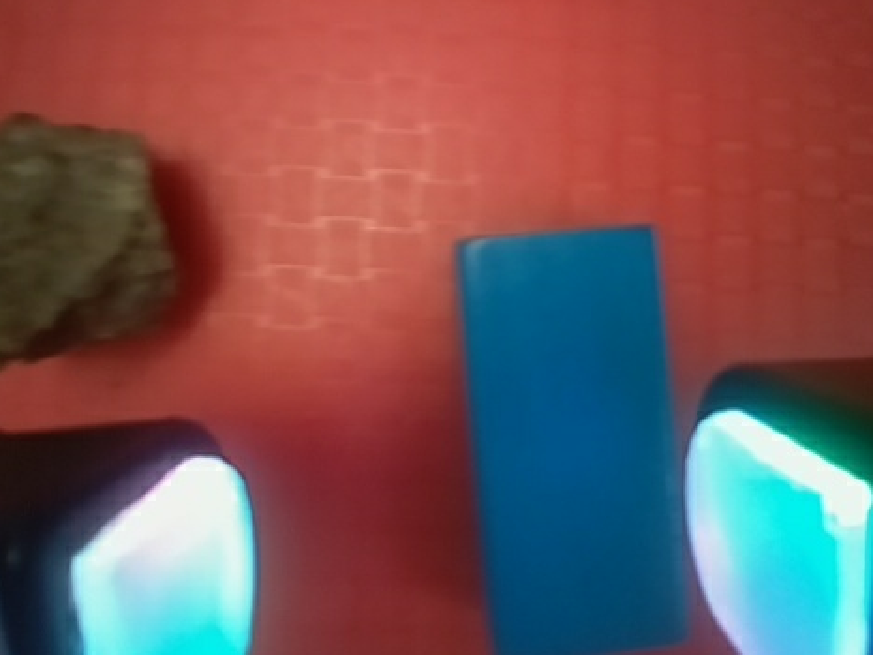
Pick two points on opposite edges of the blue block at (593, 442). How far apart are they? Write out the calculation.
Real size ≈ 2.7 cm
Opposite edges: (475, 454), (673, 435)
Size in the image = √((673 - 475)² + (454 - 435)²) = 199 px
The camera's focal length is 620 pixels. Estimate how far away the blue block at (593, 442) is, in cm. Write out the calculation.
Depth = focal length × real size / size in the image = 620 × 2.7 / 199 = 8.4 cm
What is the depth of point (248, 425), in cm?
9.9
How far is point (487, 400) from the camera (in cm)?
8.3
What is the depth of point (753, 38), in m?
0.107
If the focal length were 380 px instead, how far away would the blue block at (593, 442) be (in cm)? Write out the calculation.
Depth = focal length × real size / size in the image = 380 × 2.7 / 199 = 5.2 cm
